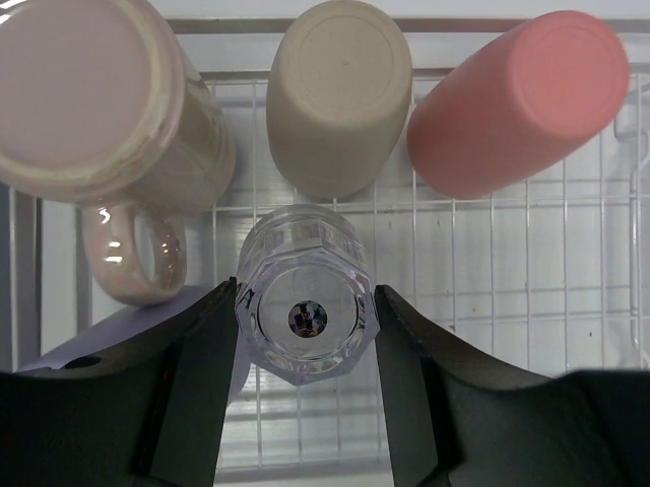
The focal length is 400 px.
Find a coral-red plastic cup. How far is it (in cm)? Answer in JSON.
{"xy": [544, 86], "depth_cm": 15.7}
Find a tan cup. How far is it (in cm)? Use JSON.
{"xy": [114, 129], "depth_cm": 13.8}
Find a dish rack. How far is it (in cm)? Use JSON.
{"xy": [533, 269], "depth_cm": 31.4}
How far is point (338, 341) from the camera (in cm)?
14.3
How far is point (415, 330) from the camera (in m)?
0.098
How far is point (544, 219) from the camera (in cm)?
31.5
